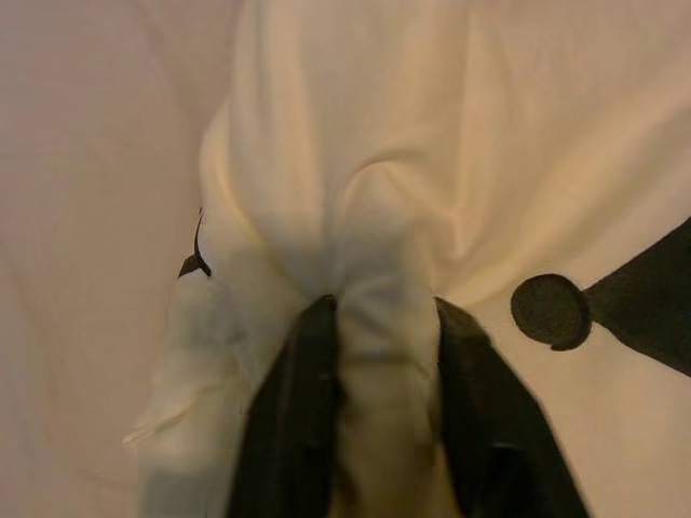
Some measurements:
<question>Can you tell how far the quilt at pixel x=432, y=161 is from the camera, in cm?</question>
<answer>10.2</answer>
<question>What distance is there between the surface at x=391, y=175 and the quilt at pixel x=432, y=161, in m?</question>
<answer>0.012</answer>
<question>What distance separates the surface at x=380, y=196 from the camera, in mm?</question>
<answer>93</answer>
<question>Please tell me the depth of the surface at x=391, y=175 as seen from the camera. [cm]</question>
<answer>9.6</answer>
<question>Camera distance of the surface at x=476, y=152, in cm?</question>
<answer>11.0</answer>
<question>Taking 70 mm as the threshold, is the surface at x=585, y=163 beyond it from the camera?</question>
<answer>yes</answer>
